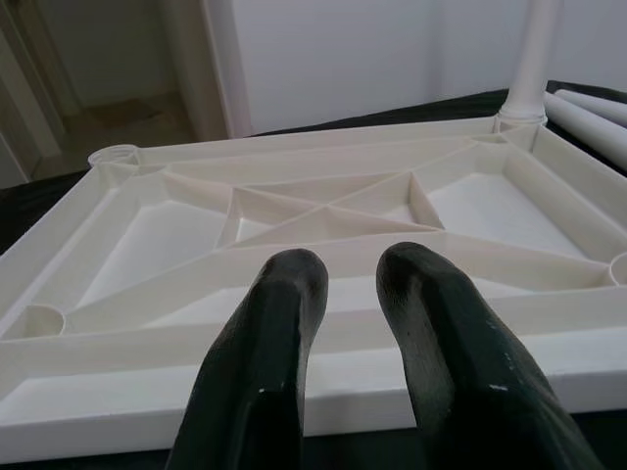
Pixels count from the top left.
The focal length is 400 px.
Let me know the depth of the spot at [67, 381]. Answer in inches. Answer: 6.3 inches
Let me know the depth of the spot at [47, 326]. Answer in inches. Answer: 7.2 inches
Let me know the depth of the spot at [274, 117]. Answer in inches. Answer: 21.4 inches
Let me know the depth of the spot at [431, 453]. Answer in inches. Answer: 2.8 inches
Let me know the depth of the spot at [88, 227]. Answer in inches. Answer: 9.5 inches
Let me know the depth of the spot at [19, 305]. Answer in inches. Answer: 7.3 inches
